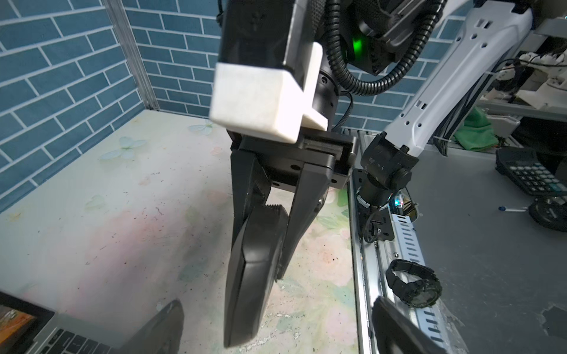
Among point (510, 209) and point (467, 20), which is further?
point (510, 209)

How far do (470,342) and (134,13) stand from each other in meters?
1.03

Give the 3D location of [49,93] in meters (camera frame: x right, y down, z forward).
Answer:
(-0.530, -0.212, 0.463)

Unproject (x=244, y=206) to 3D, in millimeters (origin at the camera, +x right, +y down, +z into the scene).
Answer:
(-23, 12, 138)

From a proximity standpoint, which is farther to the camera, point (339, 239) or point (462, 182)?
point (462, 182)

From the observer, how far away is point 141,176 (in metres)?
0.48

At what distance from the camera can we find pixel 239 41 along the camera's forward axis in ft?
0.22

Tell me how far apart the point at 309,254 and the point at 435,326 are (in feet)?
0.70

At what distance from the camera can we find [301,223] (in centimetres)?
13.3

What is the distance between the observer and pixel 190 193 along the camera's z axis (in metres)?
0.45

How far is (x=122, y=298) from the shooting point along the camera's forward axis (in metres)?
0.31

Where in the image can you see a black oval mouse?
(257, 263)

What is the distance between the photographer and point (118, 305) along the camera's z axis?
0.983 ft

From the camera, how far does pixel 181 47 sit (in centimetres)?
61.4

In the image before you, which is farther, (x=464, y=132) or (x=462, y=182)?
(x=464, y=132)

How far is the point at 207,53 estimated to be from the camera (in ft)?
2.00

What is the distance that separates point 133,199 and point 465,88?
2.095 feet

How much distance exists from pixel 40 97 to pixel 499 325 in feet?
3.22
